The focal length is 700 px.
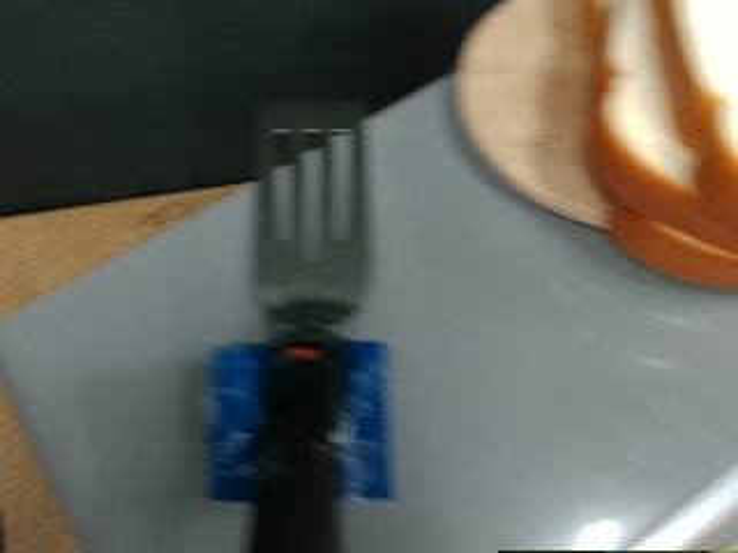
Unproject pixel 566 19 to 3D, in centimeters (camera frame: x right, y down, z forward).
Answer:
(7.2, -9.9, 27.4)

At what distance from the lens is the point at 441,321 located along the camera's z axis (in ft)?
0.805

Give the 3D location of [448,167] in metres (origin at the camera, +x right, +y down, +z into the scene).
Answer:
(0.026, -0.041, 0.268)

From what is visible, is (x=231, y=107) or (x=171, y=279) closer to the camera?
(x=171, y=279)

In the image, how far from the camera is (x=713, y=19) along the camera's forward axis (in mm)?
200

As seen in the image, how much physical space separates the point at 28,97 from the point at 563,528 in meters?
0.378

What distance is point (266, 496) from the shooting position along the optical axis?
173mm

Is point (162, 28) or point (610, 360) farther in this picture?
point (162, 28)

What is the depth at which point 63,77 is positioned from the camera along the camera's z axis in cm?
41.1

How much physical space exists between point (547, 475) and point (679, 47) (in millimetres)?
136

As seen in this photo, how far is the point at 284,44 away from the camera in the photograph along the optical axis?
42.6cm

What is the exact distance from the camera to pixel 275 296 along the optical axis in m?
0.242

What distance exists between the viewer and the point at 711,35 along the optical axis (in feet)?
0.652

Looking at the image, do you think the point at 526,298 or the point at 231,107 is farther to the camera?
the point at 231,107

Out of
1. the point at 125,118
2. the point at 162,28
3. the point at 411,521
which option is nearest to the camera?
the point at 411,521

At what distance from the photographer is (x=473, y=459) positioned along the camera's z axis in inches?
9.01

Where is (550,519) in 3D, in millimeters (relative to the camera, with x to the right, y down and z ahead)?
(53, 77, 223)

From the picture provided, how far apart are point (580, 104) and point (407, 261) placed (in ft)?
0.282

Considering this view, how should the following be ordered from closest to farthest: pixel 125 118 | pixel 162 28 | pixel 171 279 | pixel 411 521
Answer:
pixel 411 521 → pixel 171 279 → pixel 162 28 → pixel 125 118

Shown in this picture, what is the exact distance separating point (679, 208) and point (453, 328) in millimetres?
82

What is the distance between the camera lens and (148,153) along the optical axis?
488 millimetres

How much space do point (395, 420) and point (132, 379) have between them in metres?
0.089

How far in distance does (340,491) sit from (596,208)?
131 mm
